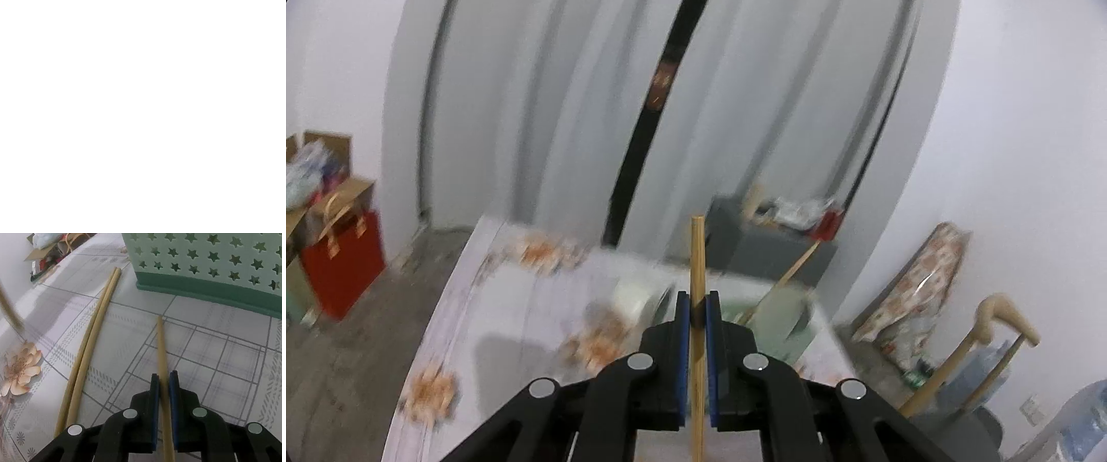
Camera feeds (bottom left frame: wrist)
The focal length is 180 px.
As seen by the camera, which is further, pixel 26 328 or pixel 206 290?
pixel 26 328

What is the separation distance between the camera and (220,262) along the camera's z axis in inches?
4.96

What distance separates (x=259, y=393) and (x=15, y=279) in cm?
164.9

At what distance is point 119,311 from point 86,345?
5.1 centimetres

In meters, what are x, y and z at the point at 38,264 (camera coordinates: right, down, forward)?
(-0.734, -0.553, 1.000)

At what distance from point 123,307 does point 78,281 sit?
120mm

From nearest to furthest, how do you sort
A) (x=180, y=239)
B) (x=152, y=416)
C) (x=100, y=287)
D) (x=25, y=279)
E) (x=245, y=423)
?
(x=152, y=416) → (x=245, y=423) → (x=180, y=239) → (x=100, y=287) → (x=25, y=279)

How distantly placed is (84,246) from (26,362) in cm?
29.7

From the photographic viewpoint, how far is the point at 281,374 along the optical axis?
10.7cm

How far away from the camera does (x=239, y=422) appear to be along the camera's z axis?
10.1cm

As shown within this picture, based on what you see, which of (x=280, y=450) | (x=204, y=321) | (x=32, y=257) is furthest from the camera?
(x=32, y=257)

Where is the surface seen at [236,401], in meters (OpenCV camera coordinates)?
(0.066, 0.039, 0.109)

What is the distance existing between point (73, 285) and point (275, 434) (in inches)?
12.14

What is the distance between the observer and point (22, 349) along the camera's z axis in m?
0.210

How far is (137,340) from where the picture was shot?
0.534ft

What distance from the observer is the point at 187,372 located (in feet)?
0.437

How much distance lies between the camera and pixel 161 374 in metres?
0.134

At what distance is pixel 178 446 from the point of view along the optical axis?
0.064 meters

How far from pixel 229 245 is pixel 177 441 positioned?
0.443 ft

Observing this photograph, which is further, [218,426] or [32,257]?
[32,257]

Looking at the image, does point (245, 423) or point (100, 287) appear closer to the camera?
point (245, 423)

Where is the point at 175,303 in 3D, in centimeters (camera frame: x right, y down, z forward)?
(3.4, -4.5, 17.6)

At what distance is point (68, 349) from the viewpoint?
18.2 cm
